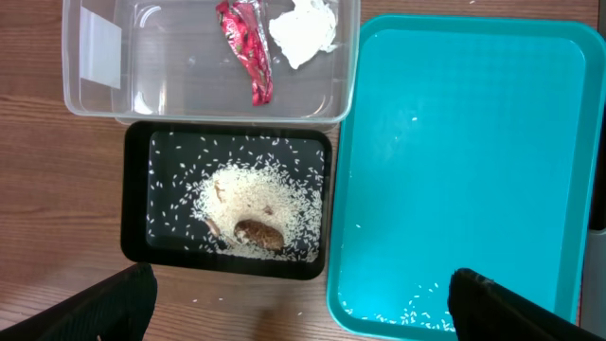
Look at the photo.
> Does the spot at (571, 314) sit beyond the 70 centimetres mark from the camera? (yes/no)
no
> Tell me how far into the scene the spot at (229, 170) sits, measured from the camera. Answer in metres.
around 0.421 metres
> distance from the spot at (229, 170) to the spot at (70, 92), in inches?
around 7.7 inches
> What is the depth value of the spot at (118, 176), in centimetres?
around 44.0 centimetres
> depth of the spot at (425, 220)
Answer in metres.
around 0.399 metres
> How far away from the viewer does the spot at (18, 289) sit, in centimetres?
around 46.4 centimetres
